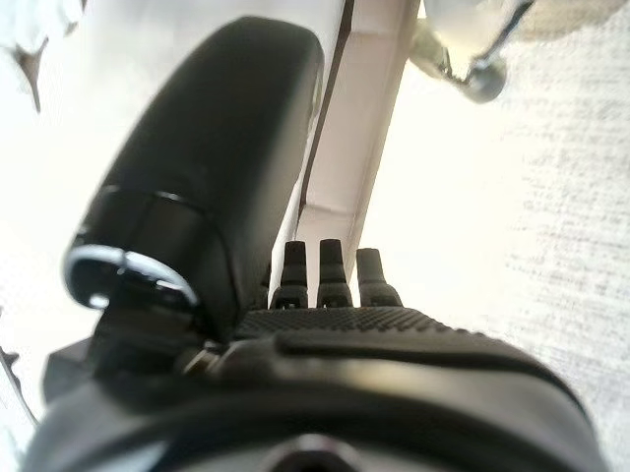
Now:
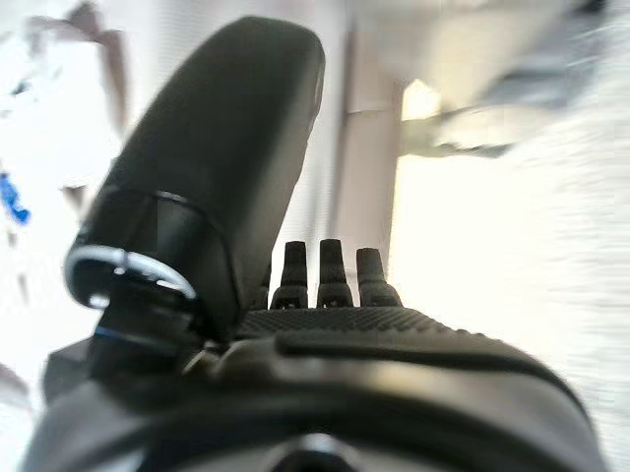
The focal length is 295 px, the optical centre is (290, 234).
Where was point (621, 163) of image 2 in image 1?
[592, 148]
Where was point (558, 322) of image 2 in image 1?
[498, 285]
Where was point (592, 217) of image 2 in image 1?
[552, 195]
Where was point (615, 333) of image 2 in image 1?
[545, 302]
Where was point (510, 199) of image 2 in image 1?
[485, 166]
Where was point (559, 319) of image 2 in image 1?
[500, 282]
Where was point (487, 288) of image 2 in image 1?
[444, 247]
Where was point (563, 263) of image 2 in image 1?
[516, 233]
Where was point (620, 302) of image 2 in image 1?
[556, 275]
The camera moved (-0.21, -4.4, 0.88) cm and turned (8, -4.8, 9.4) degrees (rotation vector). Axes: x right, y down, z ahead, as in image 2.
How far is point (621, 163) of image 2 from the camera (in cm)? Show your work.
In image 1: (592, 148)
Lens distortion: small
Without the rotation = (592, 148) rotated by (-8, 4.8, -9.4) degrees = (616, 133)
Disparity in y = 133 - 163 = -30 px
Pixels from centre = 133 - 234 = -101 px
Depth = (focal length × move down - pixels from centre × move ahead) / disparity = (295 × (-4.4) - (-101) × 0.88) / (-30) = (-1298 - (-88.88)) / (-30) = -1209.12 / (-30) = 40.3 cm
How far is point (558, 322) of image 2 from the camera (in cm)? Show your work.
In image 1: (498, 285)
Lens distortion: small
Without the rotation = (498, 285) rotated by (-8, 4.8, -9.4) degrees = (554, 293)
Disparity in y = 293 - 322 = -29 px
Pixels from centre = 293 - 234 = 59 px
Depth = (focal length × move down - pixels from centre × move ahead) / disparity = (295 × (-4.4) - 59 × 0.88) / (-29) = (-1298 - 51.92) / (-29) = -1349.92 / (-29) = 46.5 cm
